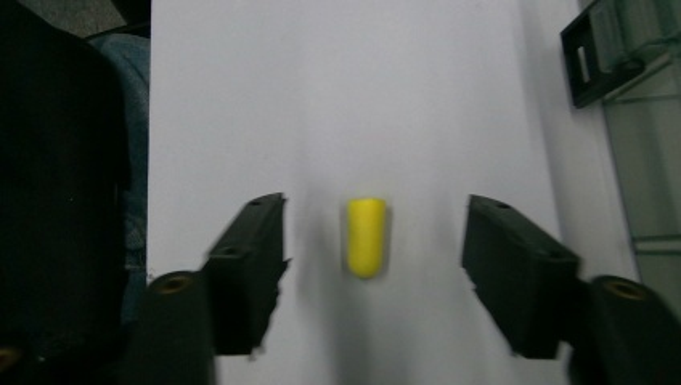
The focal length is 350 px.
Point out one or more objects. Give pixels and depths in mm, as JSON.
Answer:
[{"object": "small yellow cylinder", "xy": [367, 236], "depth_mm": 109}]

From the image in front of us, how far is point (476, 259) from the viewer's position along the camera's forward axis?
0.085 meters

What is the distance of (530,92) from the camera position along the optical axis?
122 millimetres

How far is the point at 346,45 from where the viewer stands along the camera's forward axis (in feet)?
0.432

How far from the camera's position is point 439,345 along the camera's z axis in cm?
11.1

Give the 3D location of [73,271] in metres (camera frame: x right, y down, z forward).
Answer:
(-0.129, 0.039, 0.167)

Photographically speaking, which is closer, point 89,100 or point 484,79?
point 484,79

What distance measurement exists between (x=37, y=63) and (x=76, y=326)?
0.437 feet

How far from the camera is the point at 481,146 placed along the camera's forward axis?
4.73 inches

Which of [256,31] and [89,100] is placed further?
[89,100]

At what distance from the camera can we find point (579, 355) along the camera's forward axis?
0.200 ft

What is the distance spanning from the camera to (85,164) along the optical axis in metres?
0.178

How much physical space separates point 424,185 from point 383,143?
0.068 feet

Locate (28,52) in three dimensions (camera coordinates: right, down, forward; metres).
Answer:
(-0.158, -0.071, 0.176)

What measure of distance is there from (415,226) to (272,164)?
5.5cm

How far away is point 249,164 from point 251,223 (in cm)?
5.4

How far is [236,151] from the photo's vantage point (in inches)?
5.08

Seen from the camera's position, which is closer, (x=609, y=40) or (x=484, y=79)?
(x=609, y=40)
